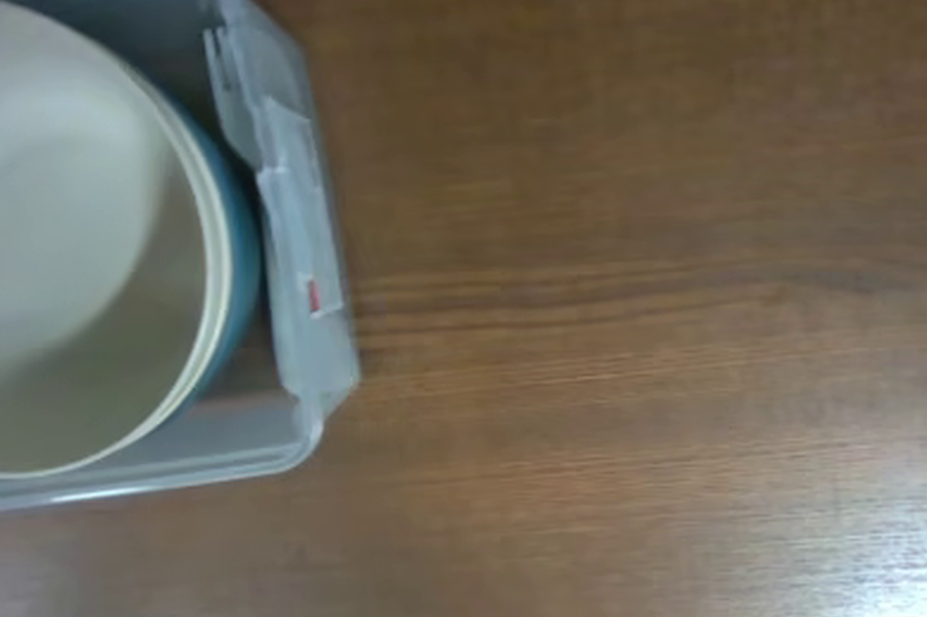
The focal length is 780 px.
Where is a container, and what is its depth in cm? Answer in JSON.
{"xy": [172, 15], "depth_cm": 31.9}
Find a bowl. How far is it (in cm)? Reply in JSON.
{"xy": [39, 244], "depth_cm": 34.3}
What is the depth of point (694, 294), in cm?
36.7
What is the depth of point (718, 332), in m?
0.370
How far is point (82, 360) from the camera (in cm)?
34.0
